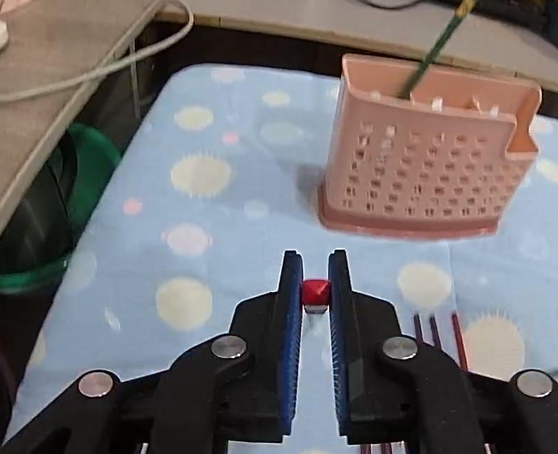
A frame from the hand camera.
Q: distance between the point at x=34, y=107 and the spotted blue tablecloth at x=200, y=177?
18.4 centimeters.
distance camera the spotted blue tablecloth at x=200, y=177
42.7 centimeters.
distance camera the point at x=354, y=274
37.2 centimeters.
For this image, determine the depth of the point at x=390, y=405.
7.0 centimeters.
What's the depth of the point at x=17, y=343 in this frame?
52.4 centimeters.
